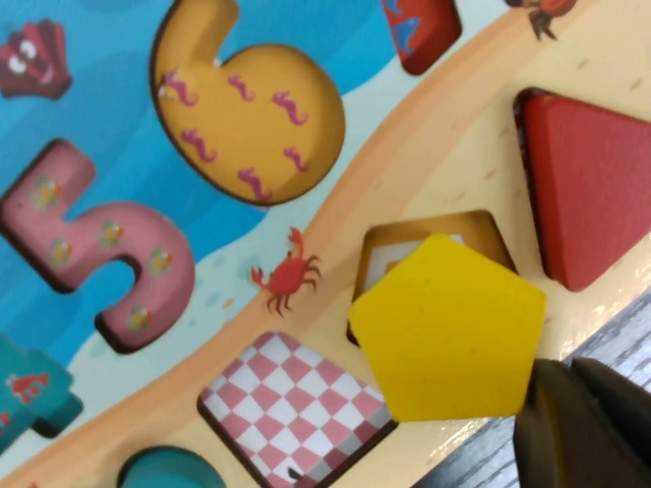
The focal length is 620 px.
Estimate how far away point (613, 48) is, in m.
0.106
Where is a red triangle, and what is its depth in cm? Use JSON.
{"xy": [586, 151], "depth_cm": 10.5}
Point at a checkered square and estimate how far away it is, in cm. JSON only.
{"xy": [290, 409], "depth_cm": 12.4}
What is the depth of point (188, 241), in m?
0.114
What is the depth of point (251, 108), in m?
0.110
